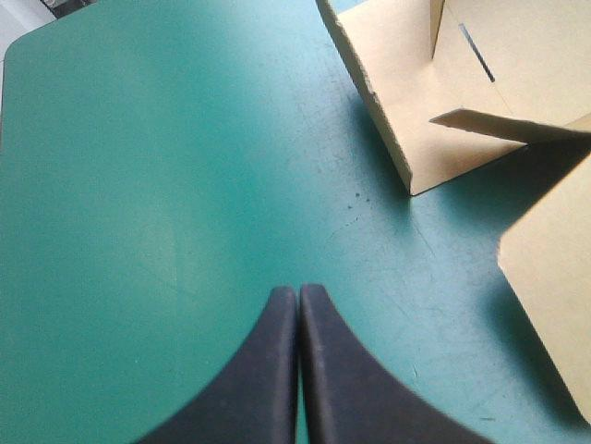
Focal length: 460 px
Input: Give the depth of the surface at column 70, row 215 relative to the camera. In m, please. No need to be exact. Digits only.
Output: 0.48
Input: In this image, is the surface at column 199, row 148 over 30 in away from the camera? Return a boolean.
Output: false
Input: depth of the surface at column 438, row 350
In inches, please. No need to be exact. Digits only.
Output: 13
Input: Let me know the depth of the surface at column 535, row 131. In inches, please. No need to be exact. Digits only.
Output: 14
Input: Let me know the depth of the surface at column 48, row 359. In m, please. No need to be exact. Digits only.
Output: 0.42
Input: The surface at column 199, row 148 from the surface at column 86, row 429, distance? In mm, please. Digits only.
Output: 270
